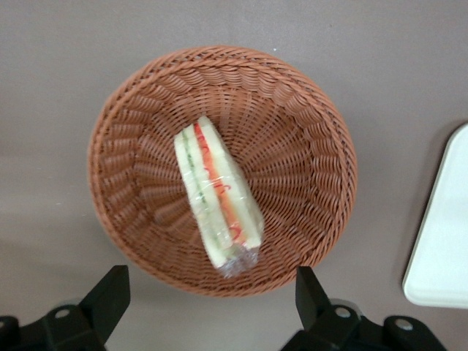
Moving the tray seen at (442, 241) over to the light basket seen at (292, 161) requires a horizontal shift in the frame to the left.
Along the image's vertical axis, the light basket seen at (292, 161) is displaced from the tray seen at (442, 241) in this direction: up.
